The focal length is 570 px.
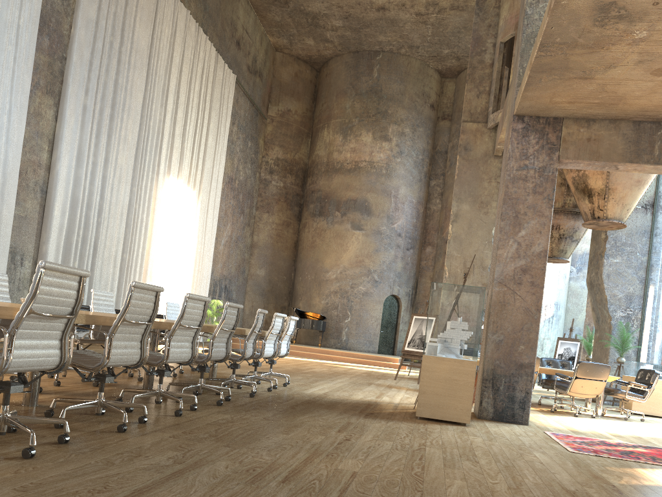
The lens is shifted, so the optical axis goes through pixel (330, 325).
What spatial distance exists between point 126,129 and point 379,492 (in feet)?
38.7

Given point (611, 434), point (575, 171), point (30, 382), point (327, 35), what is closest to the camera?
point (30, 382)

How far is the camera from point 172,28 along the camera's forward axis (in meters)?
14.0

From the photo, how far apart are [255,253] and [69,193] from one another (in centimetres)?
1144

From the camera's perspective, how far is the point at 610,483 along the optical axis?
409cm

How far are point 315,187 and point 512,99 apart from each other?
50.2ft

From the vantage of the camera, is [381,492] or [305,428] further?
[305,428]

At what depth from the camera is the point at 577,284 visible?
2151 cm

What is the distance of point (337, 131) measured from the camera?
21.6m

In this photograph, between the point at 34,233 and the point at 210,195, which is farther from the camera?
the point at 210,195

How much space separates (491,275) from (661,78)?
2.80 metres

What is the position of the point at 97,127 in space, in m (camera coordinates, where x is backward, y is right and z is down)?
(-11.58, -4.76, -4.02)

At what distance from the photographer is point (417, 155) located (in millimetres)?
21732

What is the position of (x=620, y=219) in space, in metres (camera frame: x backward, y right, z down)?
(-11.12, 5.66, -2.07)

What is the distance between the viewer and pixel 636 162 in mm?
6899

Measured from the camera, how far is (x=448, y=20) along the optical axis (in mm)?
18705

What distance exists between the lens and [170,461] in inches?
126

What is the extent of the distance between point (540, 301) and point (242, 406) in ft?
12.8

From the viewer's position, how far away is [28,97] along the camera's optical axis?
9636 millimetres

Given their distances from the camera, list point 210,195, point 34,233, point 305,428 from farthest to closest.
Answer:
1. point 210,195
2. point 34,233
3. point 305,428

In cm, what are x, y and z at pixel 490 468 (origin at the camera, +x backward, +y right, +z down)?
(-409, 115, 103)

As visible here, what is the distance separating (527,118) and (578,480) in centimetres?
488

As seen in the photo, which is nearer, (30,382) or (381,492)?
(381,492)
